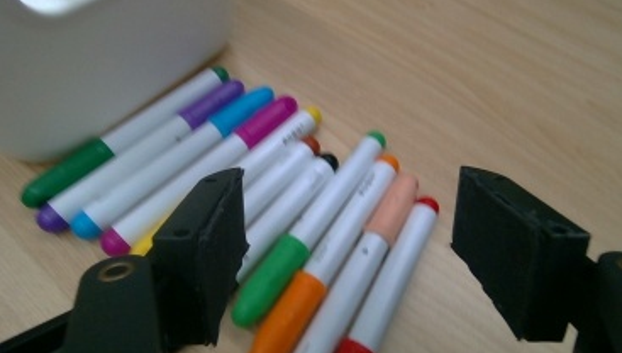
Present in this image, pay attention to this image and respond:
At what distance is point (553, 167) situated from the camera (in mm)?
241

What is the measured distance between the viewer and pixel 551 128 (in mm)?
259

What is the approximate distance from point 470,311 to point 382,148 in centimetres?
10.1

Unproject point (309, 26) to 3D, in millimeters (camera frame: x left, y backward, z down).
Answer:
(1, -293, -121)

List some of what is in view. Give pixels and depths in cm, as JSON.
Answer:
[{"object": "markers", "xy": [299, 192], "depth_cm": 19.8}]

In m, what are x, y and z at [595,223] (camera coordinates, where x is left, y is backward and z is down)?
(-0.174, -0.221, 0.029)

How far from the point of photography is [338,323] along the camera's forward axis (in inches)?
6.57

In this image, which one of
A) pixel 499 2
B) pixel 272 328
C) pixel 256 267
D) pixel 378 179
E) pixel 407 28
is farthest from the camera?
pixel 499 2

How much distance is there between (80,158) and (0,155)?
2.19 inches

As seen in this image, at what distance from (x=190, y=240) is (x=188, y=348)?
12.6cm

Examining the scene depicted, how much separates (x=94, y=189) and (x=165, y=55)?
84 millimetres

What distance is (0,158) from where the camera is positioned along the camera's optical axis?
0.208 meters

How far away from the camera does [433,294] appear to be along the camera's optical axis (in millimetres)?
191

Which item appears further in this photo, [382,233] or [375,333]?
[382,233]

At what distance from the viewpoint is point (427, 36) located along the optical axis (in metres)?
0.300

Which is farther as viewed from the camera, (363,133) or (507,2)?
(507,2)

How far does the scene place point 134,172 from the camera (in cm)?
19.8

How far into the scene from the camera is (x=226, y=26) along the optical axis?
0.243 meters
